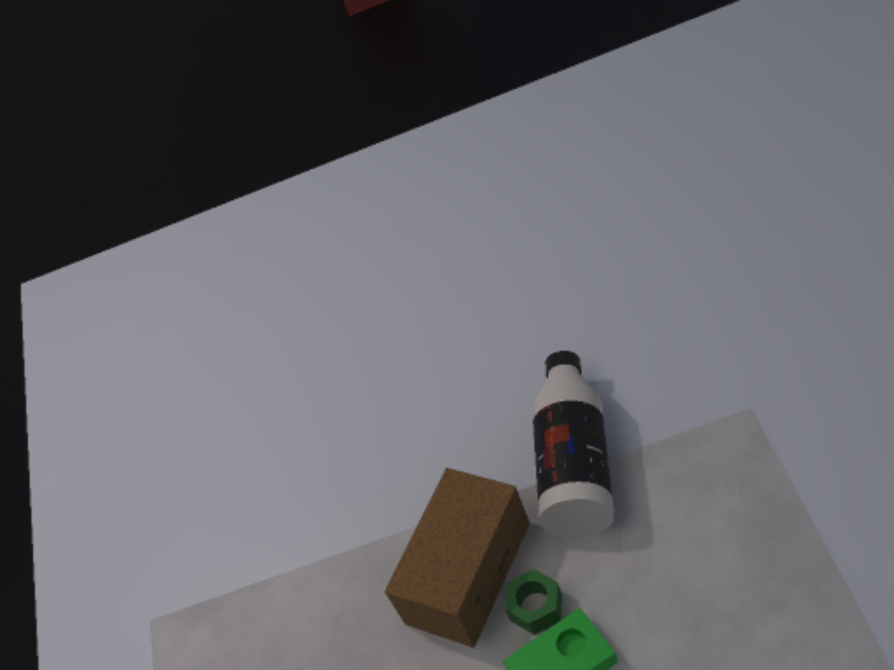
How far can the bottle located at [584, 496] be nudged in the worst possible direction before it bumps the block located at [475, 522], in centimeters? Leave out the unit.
1.2

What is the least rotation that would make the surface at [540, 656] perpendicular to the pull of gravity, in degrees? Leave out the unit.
0

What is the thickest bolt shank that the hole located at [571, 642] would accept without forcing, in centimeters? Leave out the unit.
2.2

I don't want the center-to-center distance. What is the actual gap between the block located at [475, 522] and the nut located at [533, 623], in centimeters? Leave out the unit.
1.1

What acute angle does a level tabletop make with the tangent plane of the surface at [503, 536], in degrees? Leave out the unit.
89

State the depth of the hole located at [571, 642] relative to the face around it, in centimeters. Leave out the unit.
0.9

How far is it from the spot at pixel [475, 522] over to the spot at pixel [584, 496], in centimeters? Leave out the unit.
8.3

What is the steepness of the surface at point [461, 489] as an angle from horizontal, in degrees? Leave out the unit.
0

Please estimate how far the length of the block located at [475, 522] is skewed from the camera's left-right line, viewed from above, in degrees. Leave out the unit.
65

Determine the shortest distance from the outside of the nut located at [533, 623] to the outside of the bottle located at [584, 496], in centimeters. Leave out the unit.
3.4

